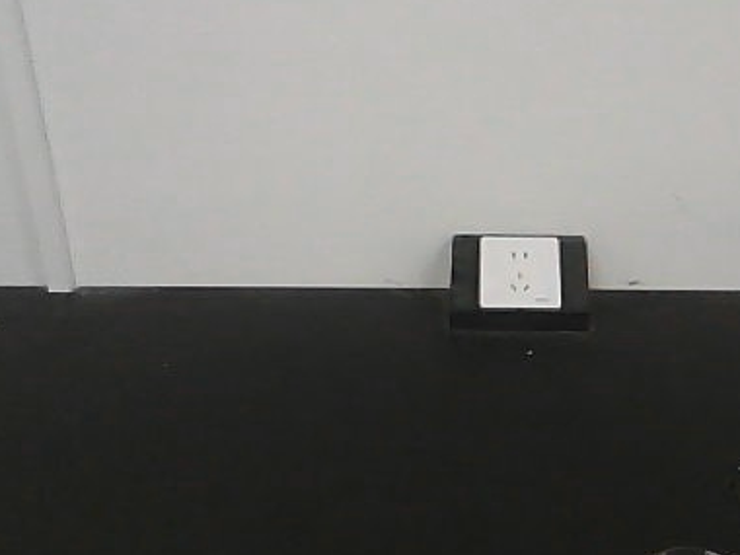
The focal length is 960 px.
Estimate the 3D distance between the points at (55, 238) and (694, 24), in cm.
72.3
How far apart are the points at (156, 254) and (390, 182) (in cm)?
28.0
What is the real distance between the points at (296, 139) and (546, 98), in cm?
26.4
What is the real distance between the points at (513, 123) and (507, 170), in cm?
5.2
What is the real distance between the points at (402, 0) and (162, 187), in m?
0.333
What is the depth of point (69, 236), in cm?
106.1
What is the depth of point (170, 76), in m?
0.984
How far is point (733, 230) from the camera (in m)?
1.046
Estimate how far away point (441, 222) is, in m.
1.053
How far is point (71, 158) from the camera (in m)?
1.030
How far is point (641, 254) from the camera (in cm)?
106.0
